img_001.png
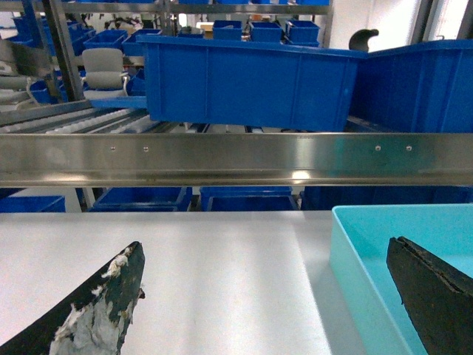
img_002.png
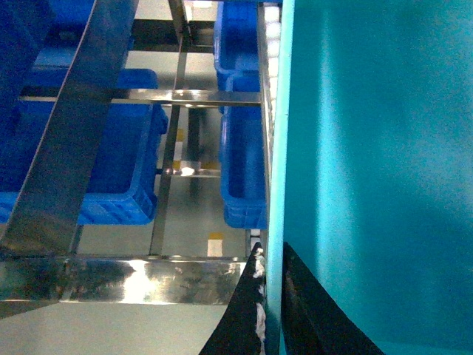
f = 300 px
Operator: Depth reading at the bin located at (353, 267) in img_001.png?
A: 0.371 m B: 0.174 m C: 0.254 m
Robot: A
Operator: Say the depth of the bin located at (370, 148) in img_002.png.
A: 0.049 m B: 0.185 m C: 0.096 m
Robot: B
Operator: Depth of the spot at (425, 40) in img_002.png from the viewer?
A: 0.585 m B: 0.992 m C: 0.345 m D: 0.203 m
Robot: D
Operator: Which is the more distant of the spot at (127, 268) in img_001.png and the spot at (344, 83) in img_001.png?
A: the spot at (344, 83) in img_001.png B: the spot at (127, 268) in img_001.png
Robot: A
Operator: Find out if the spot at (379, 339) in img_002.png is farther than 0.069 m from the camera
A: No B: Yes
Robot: B
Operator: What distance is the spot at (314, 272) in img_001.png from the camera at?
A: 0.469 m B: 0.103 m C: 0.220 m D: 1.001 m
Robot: A
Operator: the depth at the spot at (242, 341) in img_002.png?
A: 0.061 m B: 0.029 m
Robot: A
